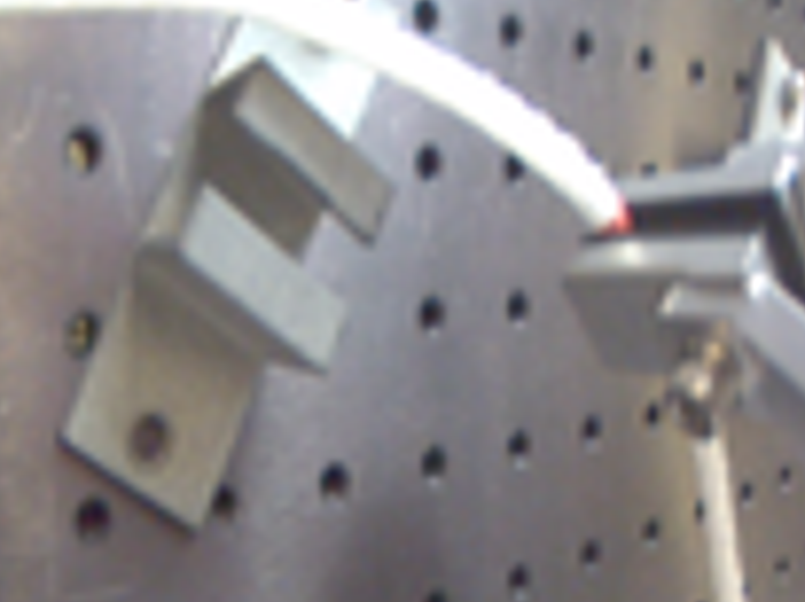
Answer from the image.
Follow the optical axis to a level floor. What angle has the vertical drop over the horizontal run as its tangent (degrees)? 56
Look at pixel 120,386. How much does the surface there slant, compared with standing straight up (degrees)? 89
